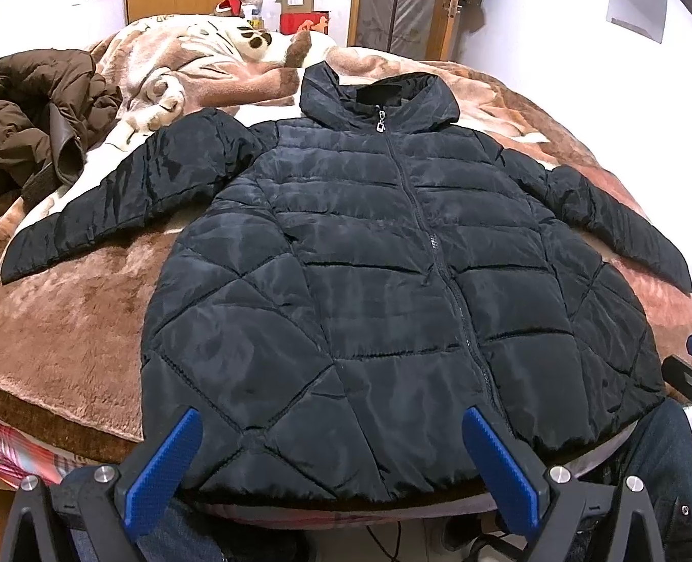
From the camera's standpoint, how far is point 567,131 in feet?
2.196

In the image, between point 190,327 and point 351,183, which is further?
point 351,183

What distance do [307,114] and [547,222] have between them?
411 millimetres

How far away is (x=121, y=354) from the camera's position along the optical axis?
0.202m

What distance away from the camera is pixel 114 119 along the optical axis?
0.501 meters

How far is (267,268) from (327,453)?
145mm

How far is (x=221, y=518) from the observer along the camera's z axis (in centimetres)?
19.3

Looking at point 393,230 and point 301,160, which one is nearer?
point 393,230

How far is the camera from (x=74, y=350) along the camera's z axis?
197 mm

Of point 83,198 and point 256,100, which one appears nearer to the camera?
point 83,198

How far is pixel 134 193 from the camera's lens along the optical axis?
313mm

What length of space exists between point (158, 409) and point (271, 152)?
1.114 feet

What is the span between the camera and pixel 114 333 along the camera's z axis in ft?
0.702

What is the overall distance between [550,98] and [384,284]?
195.4cm

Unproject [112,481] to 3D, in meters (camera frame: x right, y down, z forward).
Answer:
(-0.062, 0.051, 0.052)

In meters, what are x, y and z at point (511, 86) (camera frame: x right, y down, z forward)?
(1.157, -1.394, 1.659)

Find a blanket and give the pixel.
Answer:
[81,332]

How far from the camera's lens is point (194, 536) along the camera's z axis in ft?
0.488
